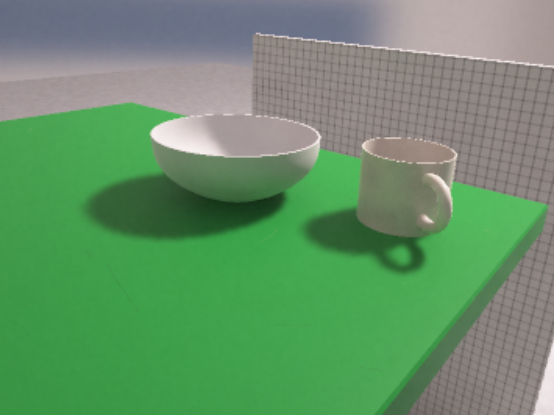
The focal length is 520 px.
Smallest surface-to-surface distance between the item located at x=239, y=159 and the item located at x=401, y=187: 41 millimetres
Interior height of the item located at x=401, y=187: 61 millimetres
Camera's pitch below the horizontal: 22 deg
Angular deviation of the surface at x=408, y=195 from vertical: 1 deg
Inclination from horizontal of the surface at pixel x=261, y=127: 82 deg
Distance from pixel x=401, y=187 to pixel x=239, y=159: 132 millimetres
